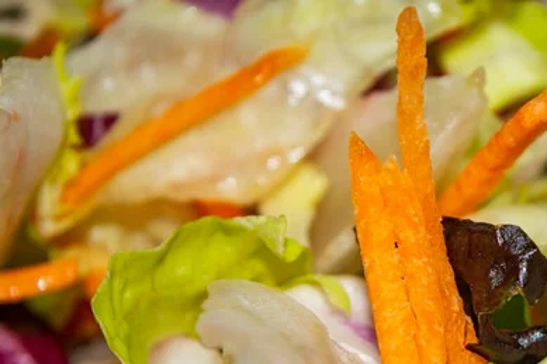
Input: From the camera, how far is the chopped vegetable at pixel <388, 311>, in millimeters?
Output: 135 mm
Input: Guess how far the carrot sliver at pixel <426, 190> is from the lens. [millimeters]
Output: 139 mm
